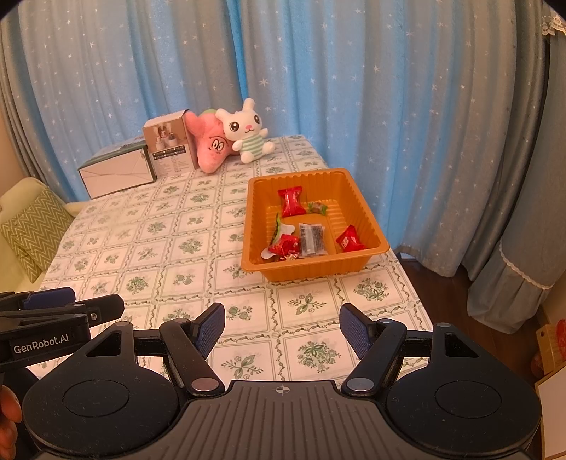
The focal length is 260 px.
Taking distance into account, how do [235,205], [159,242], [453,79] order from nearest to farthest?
[159,242]
[235,205]
[453,79]

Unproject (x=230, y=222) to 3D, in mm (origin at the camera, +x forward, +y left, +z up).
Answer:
(563, 110, 48)

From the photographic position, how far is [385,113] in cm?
84.2

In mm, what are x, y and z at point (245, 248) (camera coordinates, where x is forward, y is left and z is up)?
(402, 55, -6)

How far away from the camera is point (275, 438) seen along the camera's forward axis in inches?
1.60

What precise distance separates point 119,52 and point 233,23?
519 mm

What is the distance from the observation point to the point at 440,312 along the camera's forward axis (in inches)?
45.18

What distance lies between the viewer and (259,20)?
64.7cm

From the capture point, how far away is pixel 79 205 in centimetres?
118.1

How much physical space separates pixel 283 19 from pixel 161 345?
3.157ft

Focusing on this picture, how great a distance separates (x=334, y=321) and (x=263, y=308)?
108 millimetres

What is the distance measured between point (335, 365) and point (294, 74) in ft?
2.948

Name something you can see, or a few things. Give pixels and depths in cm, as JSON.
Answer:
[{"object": "orange tray", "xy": [356, 198], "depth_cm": 47.8}, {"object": "dark packet", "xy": [312, 237], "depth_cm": 46.5}]

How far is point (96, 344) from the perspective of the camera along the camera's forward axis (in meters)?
0.067

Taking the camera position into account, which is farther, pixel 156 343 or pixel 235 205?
pixel 235 205

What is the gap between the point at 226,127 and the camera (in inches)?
28.12

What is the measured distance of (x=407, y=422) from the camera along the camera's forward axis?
0.135 ft

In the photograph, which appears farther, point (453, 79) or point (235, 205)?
point (453, 79)
